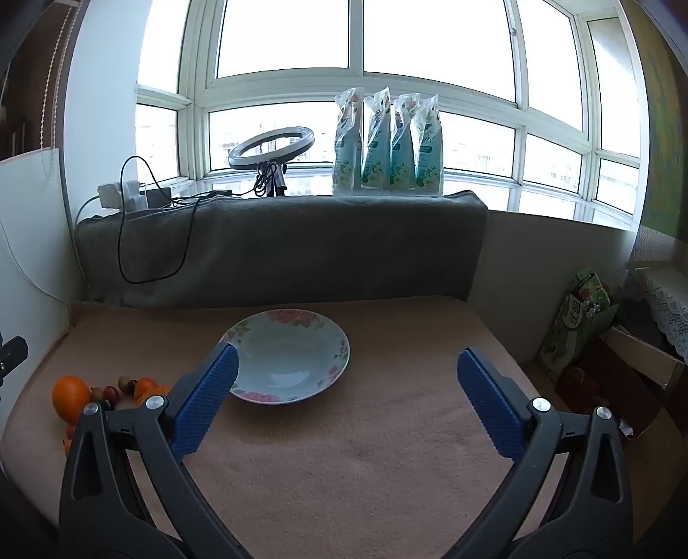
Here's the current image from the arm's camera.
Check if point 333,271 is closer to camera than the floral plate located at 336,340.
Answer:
nope
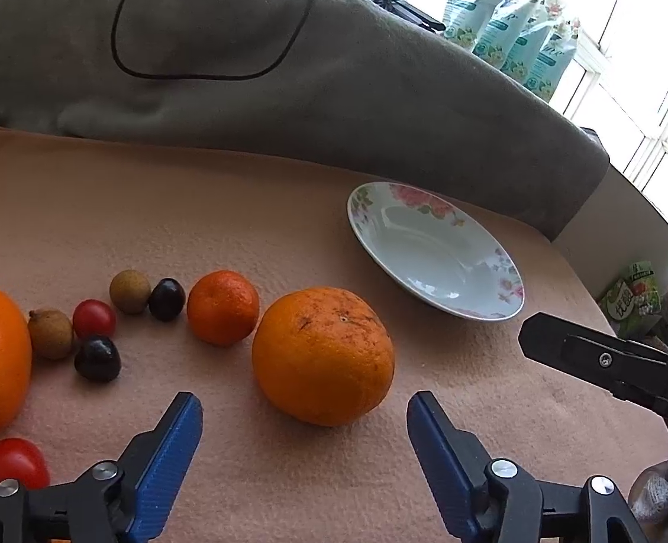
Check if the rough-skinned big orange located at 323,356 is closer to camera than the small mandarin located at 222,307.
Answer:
yep
